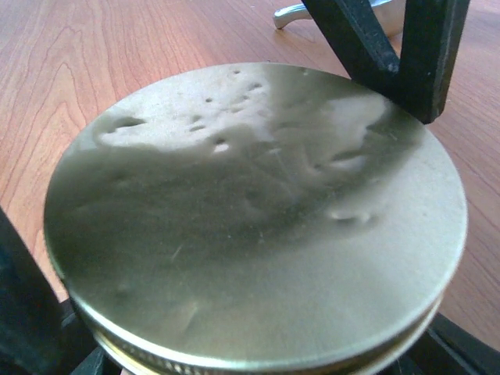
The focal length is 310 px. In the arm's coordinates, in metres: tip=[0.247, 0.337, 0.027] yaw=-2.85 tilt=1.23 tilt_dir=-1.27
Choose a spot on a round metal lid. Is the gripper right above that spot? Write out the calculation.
Round metal lid: pixel (251, 216)
Where the gripper would land: (253, 295)
Error right in the picture ≈ 0.002 m
Error up in the picture ≈ -0.009 m, ignoring height (the point only appears above the landing spot because of the viewpoint)
Picture right, in the arm's axes = (cos(yaw), sin(yaw)) = (cos(-2.85), sin(-2.85)) = (-0.958, -0.287)
Picture up, in the arm's axes = (-sin(yaw), cos(yaw)) = (0.287, -0.958)
Move = error right × picture right + error up × picture up = 0.002 × (-0.958, -0.287) + (-0.009) × (0.287, -0.958) = (-0.004, 0.008) m
New position = tip + move = (0.247, 0.337) + (-0.004, 0.008) = (0.243, 0.345) m
Length of the move = √((-0.004)² + 0.008²) = 0.009 m
Lined up (within 0.02 m)? 0.009 < 0.02, so yes
